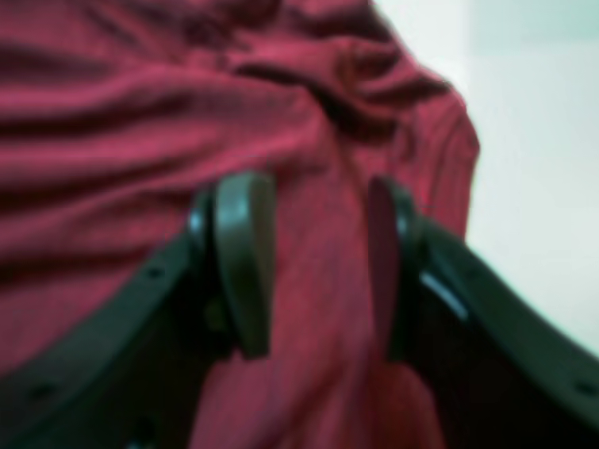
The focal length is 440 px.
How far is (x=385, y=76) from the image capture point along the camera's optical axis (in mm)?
191

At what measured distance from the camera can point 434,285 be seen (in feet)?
0.264

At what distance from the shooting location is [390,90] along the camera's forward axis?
0.186 m

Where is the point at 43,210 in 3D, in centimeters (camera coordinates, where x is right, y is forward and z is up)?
(-9.0, 15.7, 0.5)

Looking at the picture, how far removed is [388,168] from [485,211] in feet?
0.169

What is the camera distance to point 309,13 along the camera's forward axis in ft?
0.658

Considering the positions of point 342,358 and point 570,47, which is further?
point 570,47

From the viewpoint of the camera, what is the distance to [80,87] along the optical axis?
172 mm

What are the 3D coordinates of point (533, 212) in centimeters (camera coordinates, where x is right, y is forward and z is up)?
(10.7, 19.4, 0.6)

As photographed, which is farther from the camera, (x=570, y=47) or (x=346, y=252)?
(x=570, y=47)

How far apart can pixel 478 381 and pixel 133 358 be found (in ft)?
0.174

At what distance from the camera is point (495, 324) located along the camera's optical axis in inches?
2.55

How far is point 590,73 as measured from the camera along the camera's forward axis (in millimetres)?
223

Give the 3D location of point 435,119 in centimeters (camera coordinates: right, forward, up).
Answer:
(6.0, 19.1, 4.6)

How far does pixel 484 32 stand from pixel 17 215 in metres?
0.223

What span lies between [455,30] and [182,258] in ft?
0.638

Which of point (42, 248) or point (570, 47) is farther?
point (570, 47)

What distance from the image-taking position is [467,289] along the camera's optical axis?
0.074 metres

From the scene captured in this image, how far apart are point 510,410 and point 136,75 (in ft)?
0.556

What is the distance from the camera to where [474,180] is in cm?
19.4
